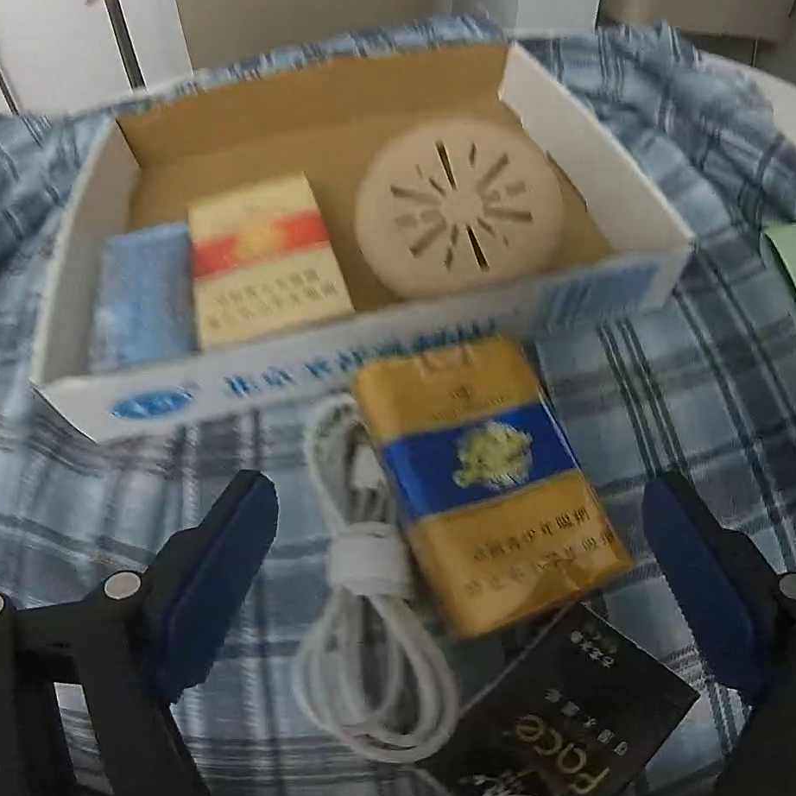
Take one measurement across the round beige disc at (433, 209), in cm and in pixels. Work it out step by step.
Real size ≈ 8.2 cm
Endpoints: (354, 229), (557, 178)
Apparent size = √((557 − 354)² + (229 − 178)²) = 209 px
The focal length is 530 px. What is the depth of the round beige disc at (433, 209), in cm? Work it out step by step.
Depth = focal length × real size / apparent size = 530 × 8.2 / 209 = 20.8 cm
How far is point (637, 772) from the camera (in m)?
0.094
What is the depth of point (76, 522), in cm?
13.9
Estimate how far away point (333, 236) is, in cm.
22.9
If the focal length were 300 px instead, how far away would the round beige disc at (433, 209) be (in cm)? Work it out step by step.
Depth = focal length × real size / apparent size = 300 × 8.2 / 209 = 11.8 cm
